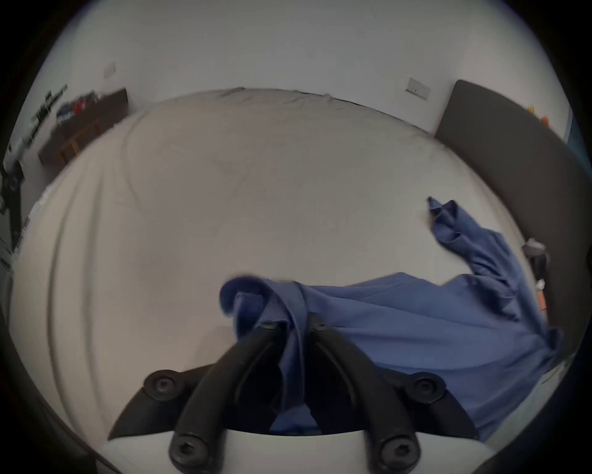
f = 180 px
Q: What is the depth value of the spot at pixel <296, 242>? [m] Just the number.
A: 0.158
Q: 0.062 m: is the spot at pixel <345, 270> farther than that from the camera?
A: Yes.
Q: Need depth of the spot at pixel <211, 184> from the camera. [m] Just the number.
A: 0.193
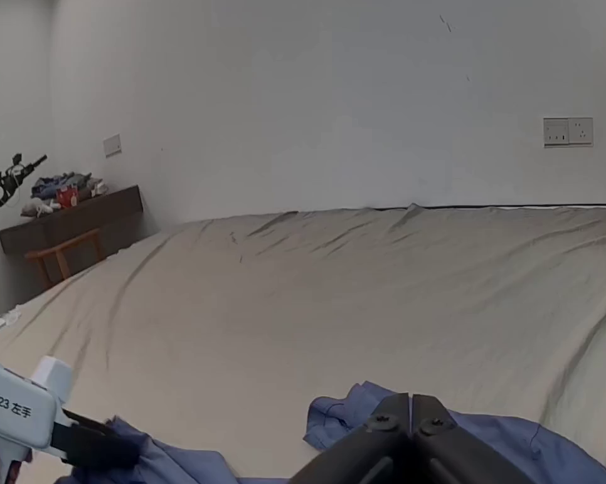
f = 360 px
Q: What is the depth value of the spot at pixel <534, 419>? [m] Just the number.
A: 0.274
Q: 4 m: is the spot at pixel <197, 157> farther than that from the camera?
A: No.
Q: Need depth of the spot at pixel <338, 271> from the camera. [m] Just the number.
A: 0.788
